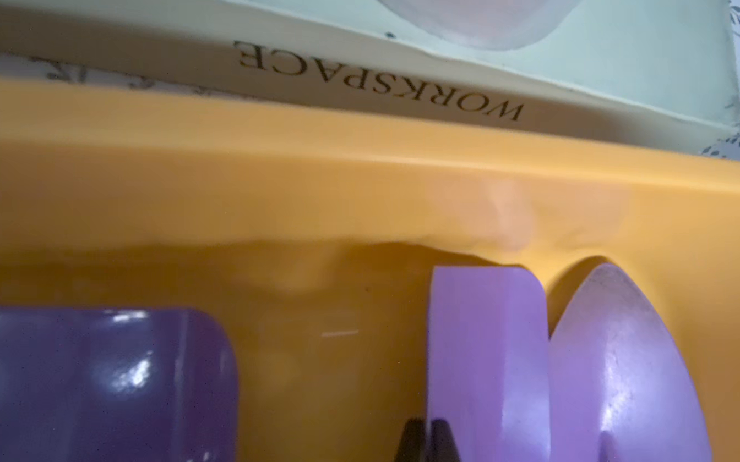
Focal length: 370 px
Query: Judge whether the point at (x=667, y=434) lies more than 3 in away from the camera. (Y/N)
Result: Y
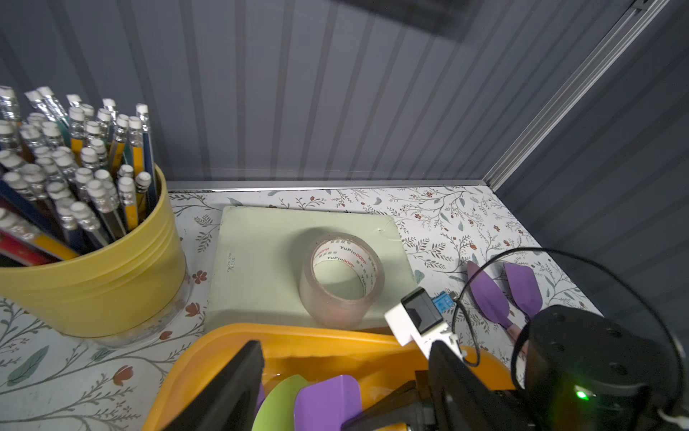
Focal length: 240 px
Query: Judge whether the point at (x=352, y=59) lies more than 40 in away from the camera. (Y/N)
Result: N
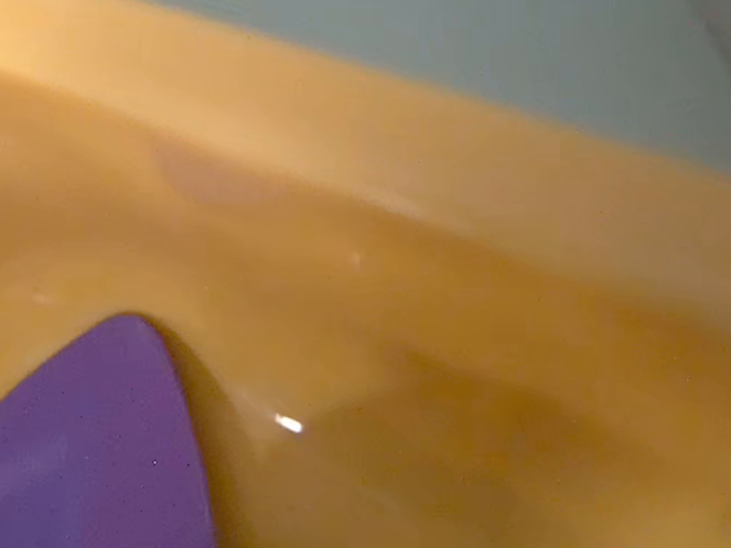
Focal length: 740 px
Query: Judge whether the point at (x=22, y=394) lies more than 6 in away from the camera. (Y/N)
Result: N
